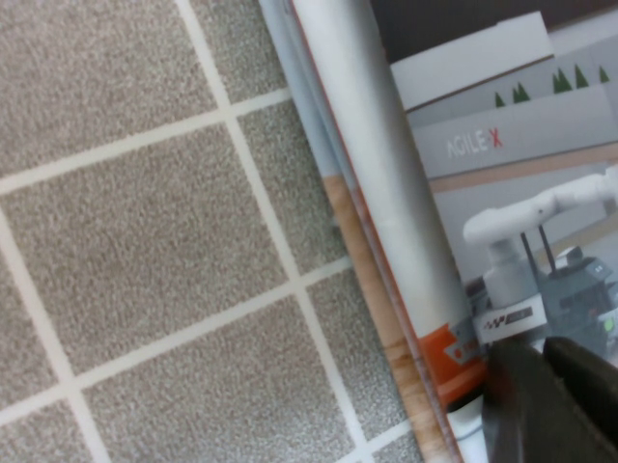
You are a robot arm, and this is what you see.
The vector from the spot at pixel 457,81 to the cover at pixel 502,193 has a length of 1 inch.
The image puts the cover at pixel 502,193 at a depth of 5 inches.
The spot at pixel 613,432 has a depth from the camera of 3 inches.
